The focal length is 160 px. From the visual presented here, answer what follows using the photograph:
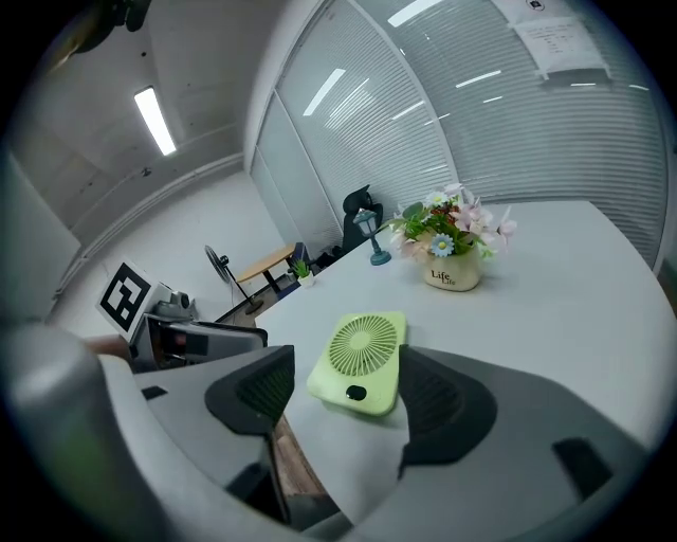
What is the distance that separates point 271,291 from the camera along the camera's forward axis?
3.190m

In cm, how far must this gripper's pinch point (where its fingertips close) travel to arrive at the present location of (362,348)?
13.9

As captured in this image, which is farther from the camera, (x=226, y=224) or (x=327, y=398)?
(x=226, y=224)

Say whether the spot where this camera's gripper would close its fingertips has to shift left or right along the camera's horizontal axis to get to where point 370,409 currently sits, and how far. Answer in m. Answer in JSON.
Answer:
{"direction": "right", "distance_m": 0.039}

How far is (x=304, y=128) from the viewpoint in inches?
45.30

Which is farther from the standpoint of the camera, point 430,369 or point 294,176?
point 294,176

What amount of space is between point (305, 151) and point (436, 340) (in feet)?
5.660

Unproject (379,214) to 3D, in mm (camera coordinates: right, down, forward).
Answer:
(215, -311, 885)

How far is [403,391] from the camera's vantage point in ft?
0.245

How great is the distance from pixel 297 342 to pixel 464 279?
0.378 meters

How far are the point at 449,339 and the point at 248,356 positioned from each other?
260mm

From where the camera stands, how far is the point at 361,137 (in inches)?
34.09

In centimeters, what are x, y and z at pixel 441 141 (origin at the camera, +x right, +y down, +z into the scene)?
(47.6, -60.7, 57.1)

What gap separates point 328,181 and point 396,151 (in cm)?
72.7

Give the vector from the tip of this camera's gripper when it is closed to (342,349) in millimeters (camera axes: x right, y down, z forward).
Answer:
(7, 77, 131)

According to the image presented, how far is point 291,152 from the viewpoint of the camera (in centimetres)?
148.6

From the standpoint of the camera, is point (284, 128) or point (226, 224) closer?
point (284, 128)

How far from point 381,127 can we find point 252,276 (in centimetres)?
169.2

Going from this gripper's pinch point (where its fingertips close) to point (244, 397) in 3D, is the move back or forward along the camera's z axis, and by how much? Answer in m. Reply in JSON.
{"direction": "back", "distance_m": 0.059}

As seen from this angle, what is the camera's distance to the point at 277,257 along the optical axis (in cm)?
182.3

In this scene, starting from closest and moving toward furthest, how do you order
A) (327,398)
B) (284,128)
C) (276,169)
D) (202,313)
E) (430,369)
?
(430,369) → (327,398) → (284,128) → (276,169) → (202,313)

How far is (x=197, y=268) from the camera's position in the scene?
2.519 metres

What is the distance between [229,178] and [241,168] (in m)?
0.349

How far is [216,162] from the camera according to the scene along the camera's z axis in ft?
7.272

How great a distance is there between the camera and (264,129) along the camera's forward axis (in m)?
1.572

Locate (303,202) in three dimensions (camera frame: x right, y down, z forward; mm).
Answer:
(-489, -824, 1900)

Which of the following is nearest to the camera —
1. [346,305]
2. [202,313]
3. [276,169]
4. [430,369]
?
[430,369]
